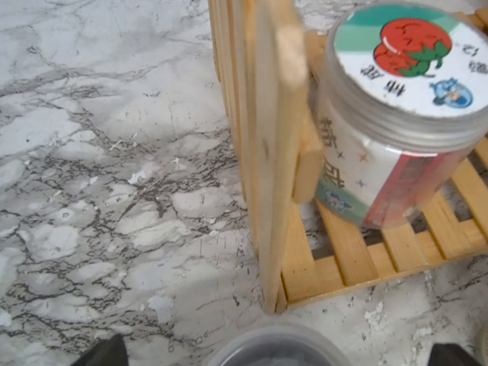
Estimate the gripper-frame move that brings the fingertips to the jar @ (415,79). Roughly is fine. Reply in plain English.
Travel 2 inches to the right, 2 inches up and 3 inches forward.
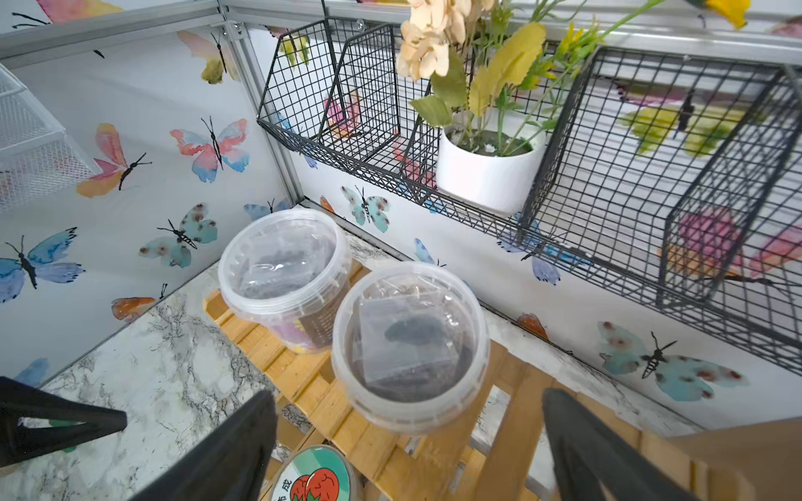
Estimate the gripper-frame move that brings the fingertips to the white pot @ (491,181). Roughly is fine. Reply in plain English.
Travel 3 inches to the right, 1 inch up and 7 inches forward.
